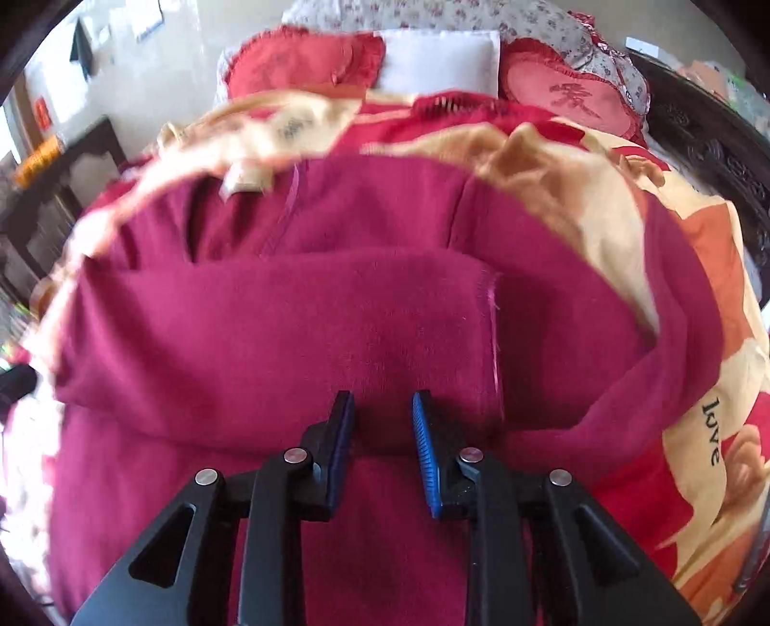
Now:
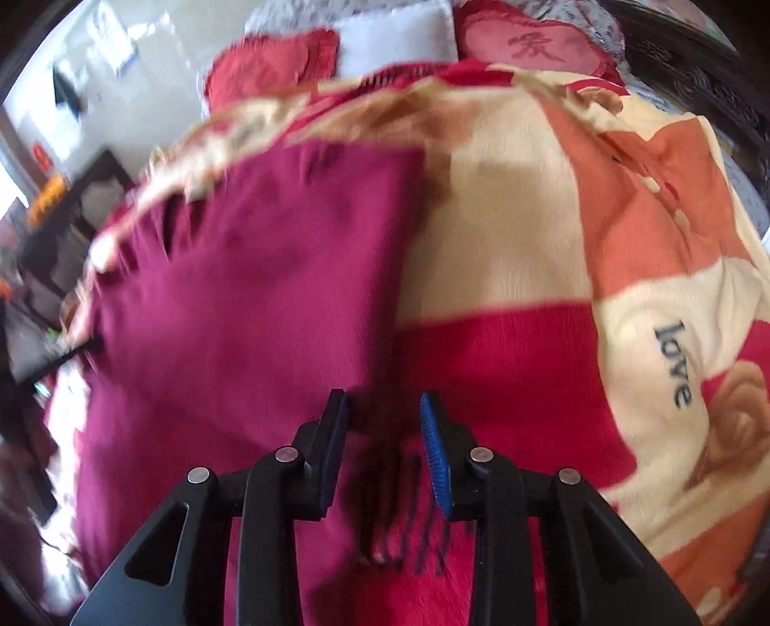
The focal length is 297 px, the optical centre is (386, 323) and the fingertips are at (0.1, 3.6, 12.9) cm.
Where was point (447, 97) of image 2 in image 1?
[547, 150]
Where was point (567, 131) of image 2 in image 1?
[648, 211]
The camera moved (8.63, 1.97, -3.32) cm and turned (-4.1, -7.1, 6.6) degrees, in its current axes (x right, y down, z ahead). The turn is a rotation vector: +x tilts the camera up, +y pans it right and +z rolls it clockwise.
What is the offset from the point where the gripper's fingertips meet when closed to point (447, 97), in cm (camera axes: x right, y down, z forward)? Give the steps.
Same point in image 1: (547, 150)
Lens distortion: too large to triangulate
Estimated depth ≈ 19.9 cm
Right of the camera ≈ 5.3 cm
Down from the camera ≈ -19.7 cm
From the fingertips = (right, down, depth) - fingertips = (5.3, -19.7, 19.9) - (0.1, 3.6, 12.9) = (5.2, -23.3, 7.0) cm
Between the fingers? no
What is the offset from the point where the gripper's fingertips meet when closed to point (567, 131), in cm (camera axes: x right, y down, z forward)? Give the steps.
Same point in image 1: (648, 211)
Lens distortion: too large to triangulate
Estimated depth ≈ 16.3 cm
Right of the camera ≈ 14.1 cm
Down from the camera ≈ -15.0 cm
From the fingertips = (right, down, depth) - fingertips = (14.1, -15.0, 16.3) - (0.1, 3.6, 12.9) = (14.0, -18.6, 3.4) cm
Between the fingers? no
